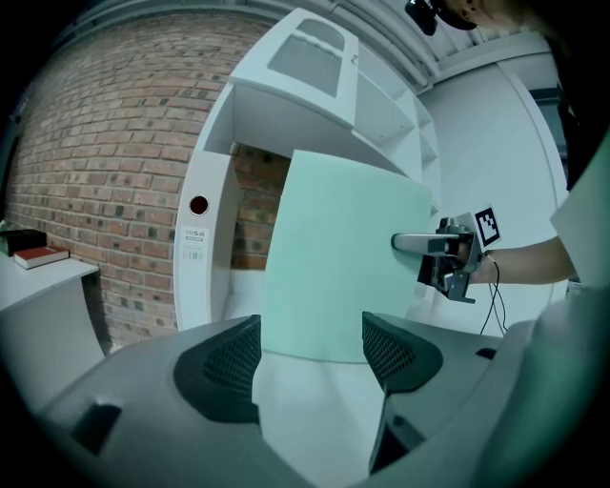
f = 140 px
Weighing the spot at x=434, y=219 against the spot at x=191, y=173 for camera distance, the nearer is the spot at x=191, y=173.
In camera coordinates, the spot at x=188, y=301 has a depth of 0.173 m.
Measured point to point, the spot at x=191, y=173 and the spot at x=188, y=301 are 0.188 m apart.
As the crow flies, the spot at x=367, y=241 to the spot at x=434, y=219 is 0.757 m.
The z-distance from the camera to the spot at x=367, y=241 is 0.197 m.
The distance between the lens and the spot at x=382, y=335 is 0.063 m.
